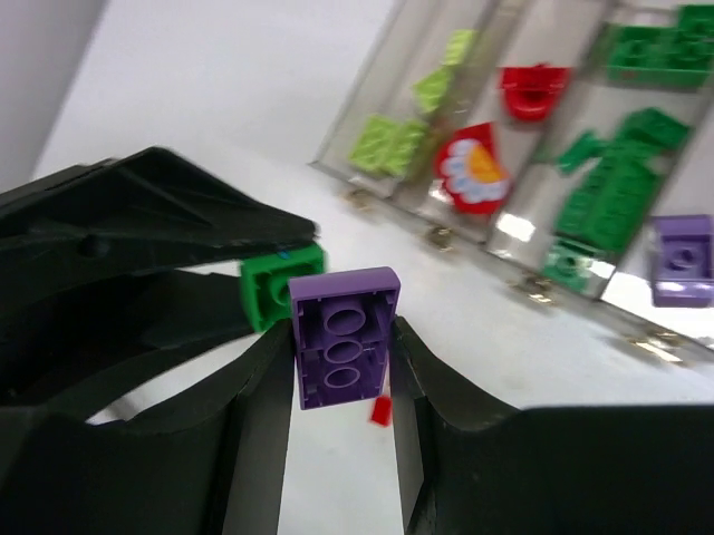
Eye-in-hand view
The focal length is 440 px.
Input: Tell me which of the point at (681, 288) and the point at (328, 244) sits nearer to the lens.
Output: The point at (681, 288).
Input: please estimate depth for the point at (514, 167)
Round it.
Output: 36cm.
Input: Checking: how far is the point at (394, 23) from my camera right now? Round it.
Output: 43cm.
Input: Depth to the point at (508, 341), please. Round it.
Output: 34cm.
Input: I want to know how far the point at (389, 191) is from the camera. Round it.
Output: 40cm.
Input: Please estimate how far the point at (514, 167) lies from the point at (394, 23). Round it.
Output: 19cm.
